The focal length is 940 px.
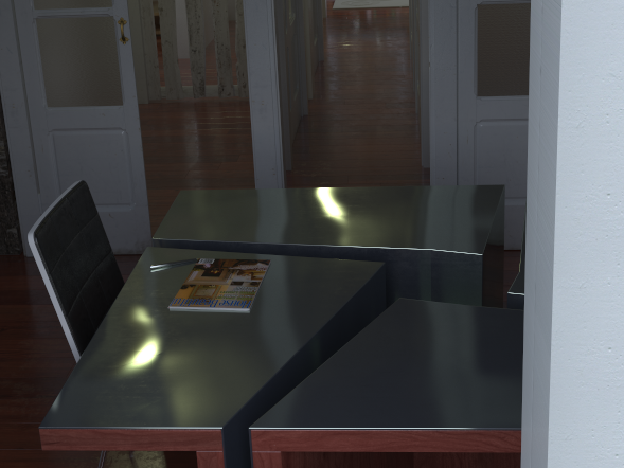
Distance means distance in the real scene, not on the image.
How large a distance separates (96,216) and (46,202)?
178cm

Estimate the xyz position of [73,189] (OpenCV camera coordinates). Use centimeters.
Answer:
(-68, -13, 269)

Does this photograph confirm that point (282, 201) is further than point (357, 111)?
No

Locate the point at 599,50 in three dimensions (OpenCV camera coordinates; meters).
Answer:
(0.35, -0.23, 1.14)

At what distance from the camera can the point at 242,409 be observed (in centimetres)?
209

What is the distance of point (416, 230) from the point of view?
2.95 m

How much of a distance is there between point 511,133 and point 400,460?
200 cm

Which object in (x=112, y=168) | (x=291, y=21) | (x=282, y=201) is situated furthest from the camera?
(x=291, y=21)

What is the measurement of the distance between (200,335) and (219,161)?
3452 millimetres

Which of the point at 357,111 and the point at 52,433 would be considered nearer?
the point at 52,433

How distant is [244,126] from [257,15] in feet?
8.07

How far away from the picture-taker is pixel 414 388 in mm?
2131

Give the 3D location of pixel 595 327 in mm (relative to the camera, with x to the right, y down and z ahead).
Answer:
(384, 126, 1287)

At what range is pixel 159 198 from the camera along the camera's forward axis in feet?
17.1

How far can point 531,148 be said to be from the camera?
116 cm

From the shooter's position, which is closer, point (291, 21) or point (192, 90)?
point (291, 21)

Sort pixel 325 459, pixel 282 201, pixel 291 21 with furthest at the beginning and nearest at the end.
pixel 291 21 > pixel 282 201 > pixel 325 459

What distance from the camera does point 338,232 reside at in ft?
9.72

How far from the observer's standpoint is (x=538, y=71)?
3.55ft

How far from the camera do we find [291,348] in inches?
91.1

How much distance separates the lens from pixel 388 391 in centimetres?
213

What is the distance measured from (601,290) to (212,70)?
712cm

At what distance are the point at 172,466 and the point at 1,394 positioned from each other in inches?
32.0
